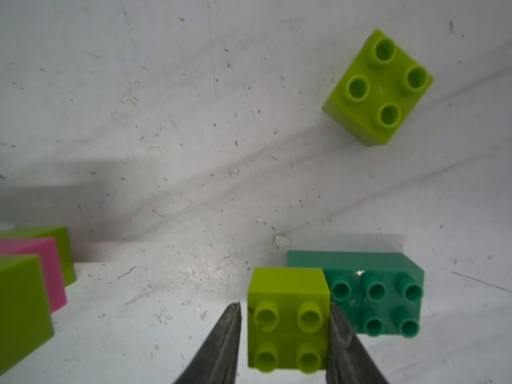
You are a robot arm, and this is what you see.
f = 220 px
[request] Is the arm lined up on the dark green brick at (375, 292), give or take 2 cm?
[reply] nope
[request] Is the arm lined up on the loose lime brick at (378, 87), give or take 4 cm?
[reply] nope
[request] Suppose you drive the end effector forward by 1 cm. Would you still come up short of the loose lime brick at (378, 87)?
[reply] yep
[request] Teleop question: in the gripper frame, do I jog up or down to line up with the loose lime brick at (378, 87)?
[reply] up
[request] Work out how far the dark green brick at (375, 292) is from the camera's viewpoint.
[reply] 9.7 cm
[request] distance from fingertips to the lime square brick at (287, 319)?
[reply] 1.7 cm
